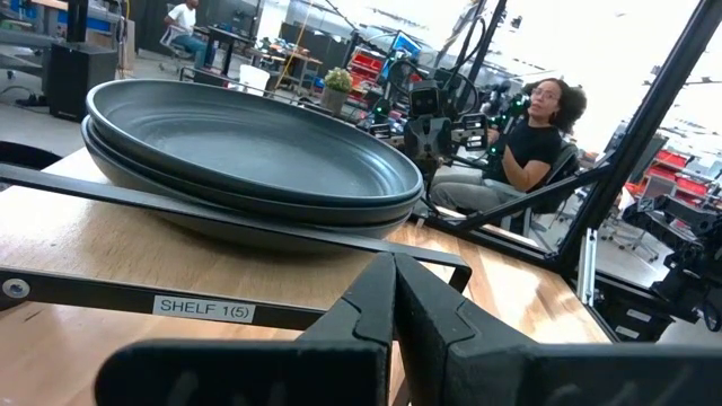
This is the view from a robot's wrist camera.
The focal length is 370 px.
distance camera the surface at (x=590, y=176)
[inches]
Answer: Approximately 28.7 inches.
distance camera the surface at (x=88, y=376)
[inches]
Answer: Approximately 9.9 inches.
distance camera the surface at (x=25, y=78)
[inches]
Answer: Approximately 132.4 inches.
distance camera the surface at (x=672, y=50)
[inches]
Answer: Approximately 26.6 inches.
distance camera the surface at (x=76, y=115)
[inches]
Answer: Approximately 126.2 inches.
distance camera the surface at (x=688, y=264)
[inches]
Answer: Approximately 27.7 inches.
